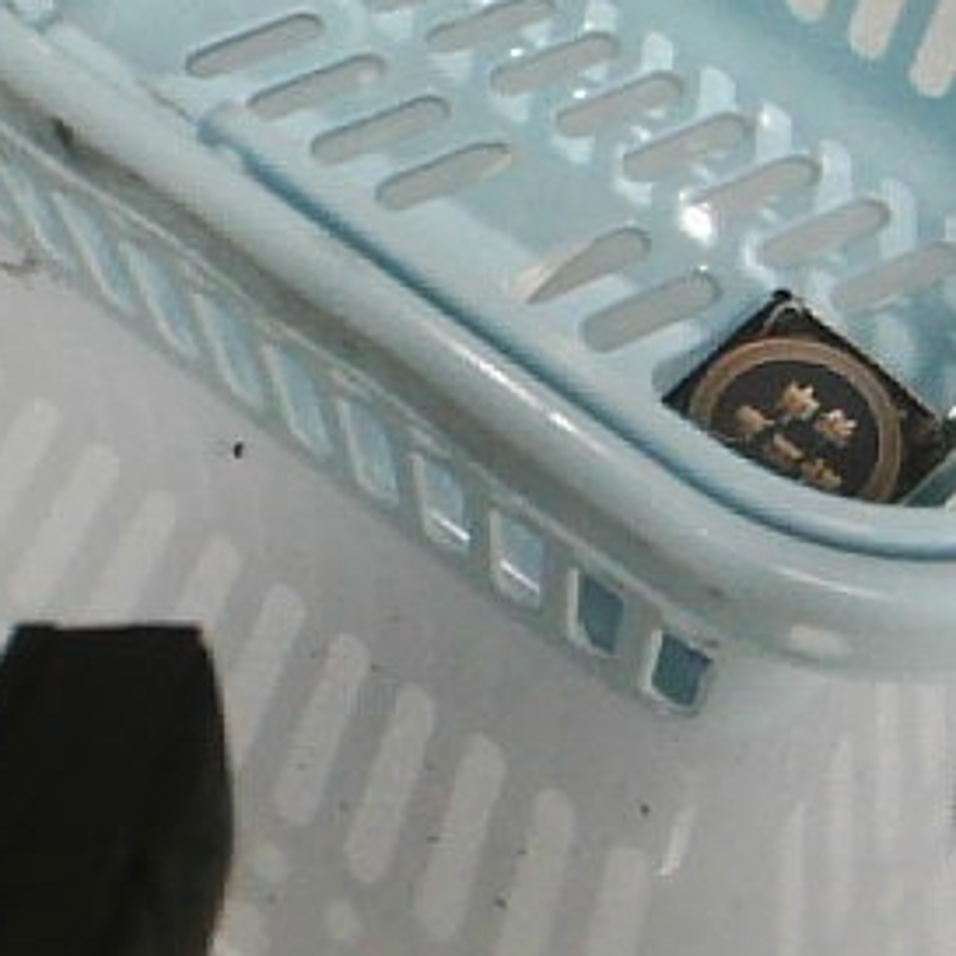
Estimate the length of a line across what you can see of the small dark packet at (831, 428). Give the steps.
Physical size ≈ 5.3 cm
Opposite edges: (723, 345), (912, 490)
Apparent size = √((912 − 723)² + (490 − 345)²) = 238 px
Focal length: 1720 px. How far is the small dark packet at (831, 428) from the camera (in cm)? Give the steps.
Distance from the camera = focal length × physical size / apparent size = 1720 × 5.3 / 238 = 38.3 cm
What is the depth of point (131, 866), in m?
0.090
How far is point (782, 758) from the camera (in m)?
0.386
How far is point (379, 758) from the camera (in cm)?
38.1
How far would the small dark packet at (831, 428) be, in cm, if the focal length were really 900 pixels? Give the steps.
Distance from the camera = focal length × physical size / apparent size = 900 × 5.3 / 238 = 20.0 cm
